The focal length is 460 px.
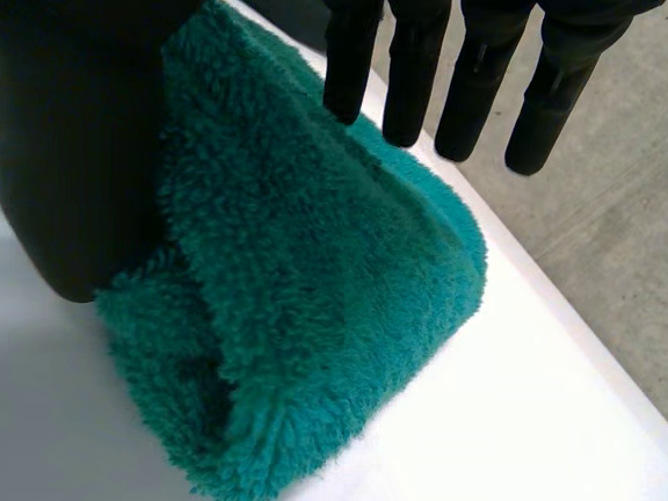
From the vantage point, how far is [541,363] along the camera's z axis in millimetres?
314

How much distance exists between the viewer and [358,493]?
0.130m

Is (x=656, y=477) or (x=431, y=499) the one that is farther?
(x=656, y=477)

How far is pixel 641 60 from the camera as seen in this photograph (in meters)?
0.583

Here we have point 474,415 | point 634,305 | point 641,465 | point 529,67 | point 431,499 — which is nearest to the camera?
point 431,499

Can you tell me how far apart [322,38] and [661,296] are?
19.82 inches

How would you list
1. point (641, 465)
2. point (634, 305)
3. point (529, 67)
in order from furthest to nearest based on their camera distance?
point (529, 67)
point (634, 305)
point (641, 465)

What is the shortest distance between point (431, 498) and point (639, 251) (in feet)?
1.798

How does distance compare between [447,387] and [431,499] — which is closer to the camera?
[431,499]

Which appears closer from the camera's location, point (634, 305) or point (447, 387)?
point (447, 387)

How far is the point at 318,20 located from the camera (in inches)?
19.14

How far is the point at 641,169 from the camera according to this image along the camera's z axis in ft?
1.869

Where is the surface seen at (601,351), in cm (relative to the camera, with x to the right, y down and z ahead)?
(31.2, 11.9, 52.4)

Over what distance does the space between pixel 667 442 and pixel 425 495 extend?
0.438 m

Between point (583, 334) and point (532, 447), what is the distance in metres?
0.355

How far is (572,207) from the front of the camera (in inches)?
24.27

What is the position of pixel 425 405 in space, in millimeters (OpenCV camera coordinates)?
(37, 62, 182)

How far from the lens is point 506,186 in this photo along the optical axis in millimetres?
677

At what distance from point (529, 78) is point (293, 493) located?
0.707m

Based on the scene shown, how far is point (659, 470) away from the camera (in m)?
0.347

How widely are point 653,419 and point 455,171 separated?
0.405m

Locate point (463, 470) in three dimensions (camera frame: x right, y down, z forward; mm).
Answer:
(49, 83, 170)

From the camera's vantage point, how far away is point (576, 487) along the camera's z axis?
8.76 inches
